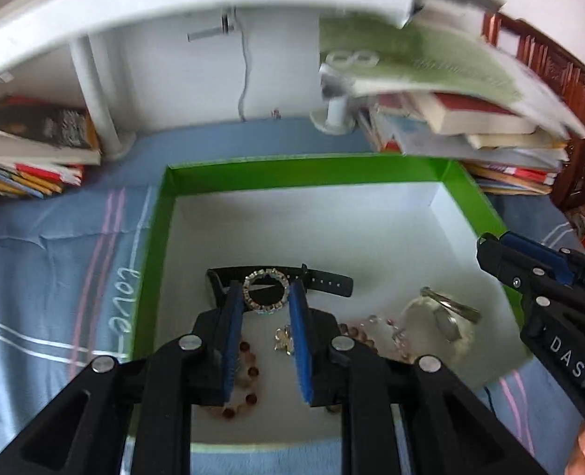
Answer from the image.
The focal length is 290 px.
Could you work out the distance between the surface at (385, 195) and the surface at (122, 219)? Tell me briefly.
Somewhere around 28 cm.
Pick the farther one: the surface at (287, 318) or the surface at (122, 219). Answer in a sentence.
The surface at (122, 219) is further.
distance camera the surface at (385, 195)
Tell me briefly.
Roughly 27 cm from the viewpoint.
